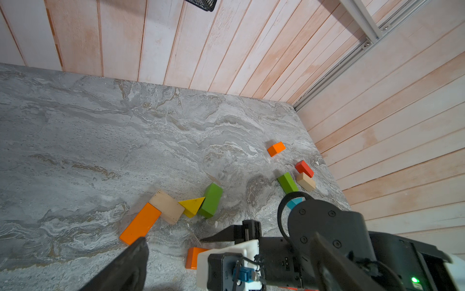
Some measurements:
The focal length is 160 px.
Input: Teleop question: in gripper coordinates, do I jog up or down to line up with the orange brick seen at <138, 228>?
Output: down
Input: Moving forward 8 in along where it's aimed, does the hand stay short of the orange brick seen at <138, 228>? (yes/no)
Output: no
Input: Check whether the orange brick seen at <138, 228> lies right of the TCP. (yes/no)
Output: no
